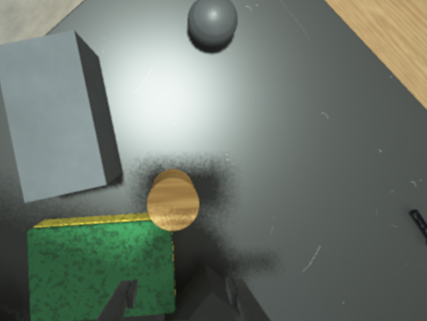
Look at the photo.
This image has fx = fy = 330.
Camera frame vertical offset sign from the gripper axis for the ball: up
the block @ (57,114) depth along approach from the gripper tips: 56 mm
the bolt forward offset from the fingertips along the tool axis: 129 mm
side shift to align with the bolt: right by 205 mm
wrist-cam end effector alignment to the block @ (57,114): left by 76 mm and up by 79 mm
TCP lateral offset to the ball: right by 23 mm
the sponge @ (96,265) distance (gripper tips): 120 mm
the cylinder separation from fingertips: 74 mm
